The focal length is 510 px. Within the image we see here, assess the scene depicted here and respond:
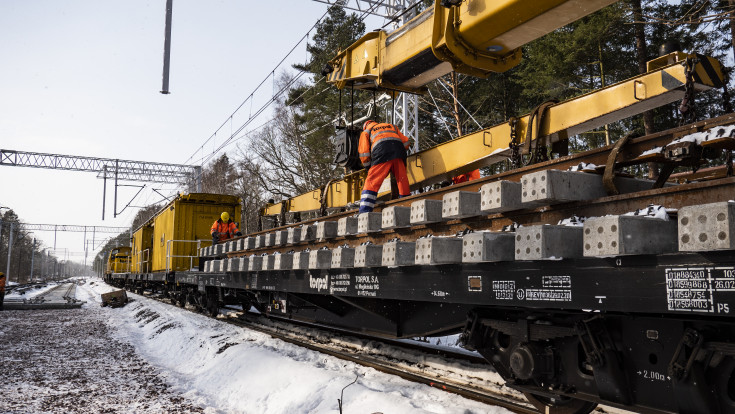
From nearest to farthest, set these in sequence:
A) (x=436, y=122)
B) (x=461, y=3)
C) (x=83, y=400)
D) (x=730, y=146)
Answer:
(x=730, y=146), (x=461, y=3), (x=83, y=400), (x=436, y=122)

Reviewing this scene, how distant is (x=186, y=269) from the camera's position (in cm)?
1573

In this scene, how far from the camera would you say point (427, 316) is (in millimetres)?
5766

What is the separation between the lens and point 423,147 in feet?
82.6

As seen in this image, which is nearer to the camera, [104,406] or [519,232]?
[519,232]

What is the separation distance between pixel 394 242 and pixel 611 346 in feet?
6.34

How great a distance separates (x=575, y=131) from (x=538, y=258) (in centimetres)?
201

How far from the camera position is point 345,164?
23.7ft

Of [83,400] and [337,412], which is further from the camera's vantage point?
[83,400]

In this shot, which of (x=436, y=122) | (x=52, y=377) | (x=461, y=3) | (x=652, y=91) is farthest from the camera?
(x=436, y=122)

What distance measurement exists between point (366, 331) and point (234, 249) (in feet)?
12.4

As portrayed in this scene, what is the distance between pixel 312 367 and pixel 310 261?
51.6 inches

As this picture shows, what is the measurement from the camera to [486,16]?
15.4 feet

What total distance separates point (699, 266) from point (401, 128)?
14.1 metres

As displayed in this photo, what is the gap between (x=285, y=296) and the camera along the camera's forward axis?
28.1ft

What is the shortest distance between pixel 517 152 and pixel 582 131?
0.60m

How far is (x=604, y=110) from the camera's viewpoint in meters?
4.36

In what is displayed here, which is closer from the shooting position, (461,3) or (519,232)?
(519,232)

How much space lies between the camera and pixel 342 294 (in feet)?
19.2

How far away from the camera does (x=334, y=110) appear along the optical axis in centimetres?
2916

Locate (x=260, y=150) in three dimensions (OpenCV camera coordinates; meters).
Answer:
(-7.33, -3.87, 35.19)

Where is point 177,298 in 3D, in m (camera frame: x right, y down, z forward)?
(-6.27, 3.02, 16.94)

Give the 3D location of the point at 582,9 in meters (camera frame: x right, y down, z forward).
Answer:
(1.74, -1.60, 4.16)
